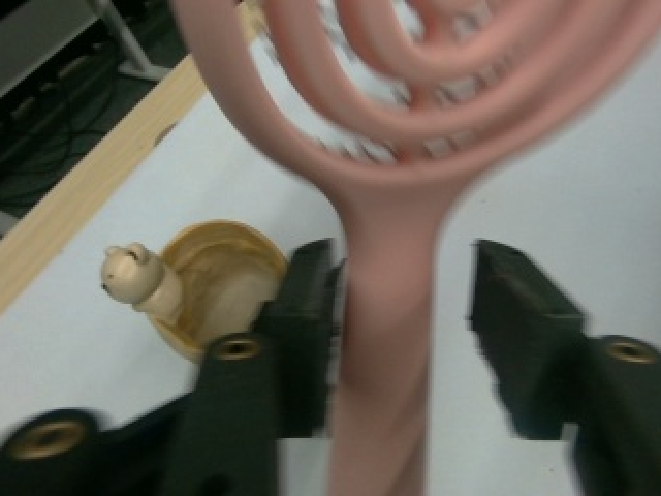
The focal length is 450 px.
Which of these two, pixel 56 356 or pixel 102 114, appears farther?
pixel 102 114

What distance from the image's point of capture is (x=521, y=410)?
7.7 centimetres

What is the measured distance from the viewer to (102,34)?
6.369 feet

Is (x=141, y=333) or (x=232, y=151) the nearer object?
(x=141, y=333)

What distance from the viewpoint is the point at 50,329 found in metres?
0.328

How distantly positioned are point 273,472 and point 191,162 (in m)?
0.373

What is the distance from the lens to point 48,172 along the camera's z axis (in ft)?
5.246

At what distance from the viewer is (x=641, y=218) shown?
26.6 cm

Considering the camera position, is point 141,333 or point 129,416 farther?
point 141,333

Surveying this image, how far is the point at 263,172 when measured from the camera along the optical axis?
0.364 metres

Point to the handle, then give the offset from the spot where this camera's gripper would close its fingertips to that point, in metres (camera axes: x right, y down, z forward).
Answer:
(389, 342), offset (-0.003, 0.017, 0.004)

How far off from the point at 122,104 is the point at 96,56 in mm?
397

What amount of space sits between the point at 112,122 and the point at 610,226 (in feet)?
5.777

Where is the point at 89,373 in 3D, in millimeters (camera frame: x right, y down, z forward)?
(-154, 81, 300)

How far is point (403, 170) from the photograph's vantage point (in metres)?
0.082

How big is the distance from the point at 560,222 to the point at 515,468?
0.500 ft

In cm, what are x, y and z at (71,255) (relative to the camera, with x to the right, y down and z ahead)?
(-20.1, 0.6, 36.4)

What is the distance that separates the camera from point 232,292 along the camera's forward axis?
279 millimetres
